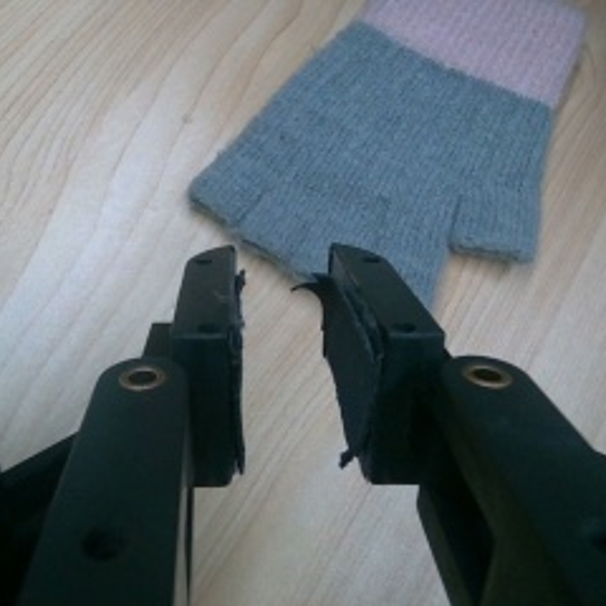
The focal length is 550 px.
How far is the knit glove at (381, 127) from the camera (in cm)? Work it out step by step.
True size ≈ 10.8 cm
Opposite edges: (268, 103), (544, 163)
Size in pixels = sqrt((544 - 268)^2 + (163 - 103)^2) = 282 px
Distance = focal length * true size / size in pixels = 550 * 10.8 / 282 = 21.1 cm
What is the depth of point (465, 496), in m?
0.07
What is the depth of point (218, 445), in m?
0.09
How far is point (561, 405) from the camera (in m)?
0.18
